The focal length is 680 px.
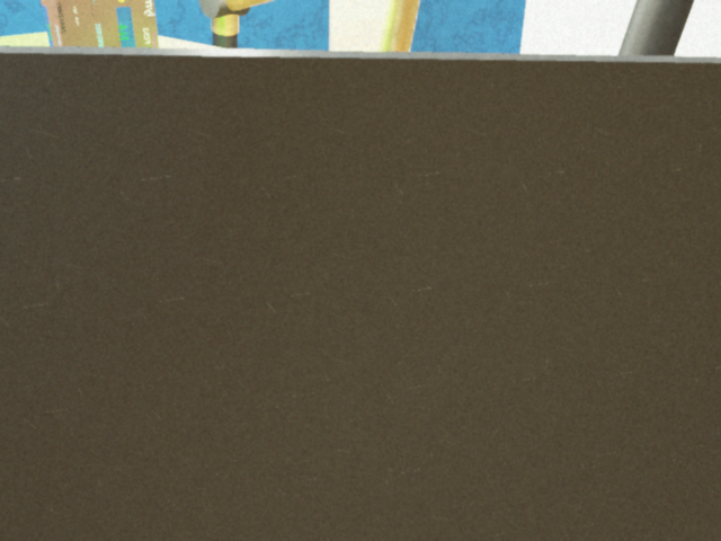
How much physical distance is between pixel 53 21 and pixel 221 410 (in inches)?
31.42

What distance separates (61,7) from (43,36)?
0.933ft

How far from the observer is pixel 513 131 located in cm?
38.6

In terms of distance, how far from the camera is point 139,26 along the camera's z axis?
1069 millimetres

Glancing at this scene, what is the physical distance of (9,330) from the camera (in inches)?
16.15

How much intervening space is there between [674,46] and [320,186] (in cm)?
78.8

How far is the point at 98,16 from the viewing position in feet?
3.368

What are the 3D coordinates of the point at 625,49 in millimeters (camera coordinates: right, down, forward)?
(387, -323, 976)

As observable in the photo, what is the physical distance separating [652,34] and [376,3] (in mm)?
1754

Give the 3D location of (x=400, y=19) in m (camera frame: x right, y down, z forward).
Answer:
(0.069, -0.430, 1.174)

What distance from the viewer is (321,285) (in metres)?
0.419

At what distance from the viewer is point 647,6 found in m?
0.946

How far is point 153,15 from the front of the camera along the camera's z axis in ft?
3.531

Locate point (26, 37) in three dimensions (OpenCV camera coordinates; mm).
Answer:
(-576, -402, 1223)

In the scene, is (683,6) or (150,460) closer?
(150,460)

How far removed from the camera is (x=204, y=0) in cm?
147.9

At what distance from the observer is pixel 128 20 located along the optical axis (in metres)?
1.056

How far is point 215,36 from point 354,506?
1267mm

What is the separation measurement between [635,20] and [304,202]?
781mm
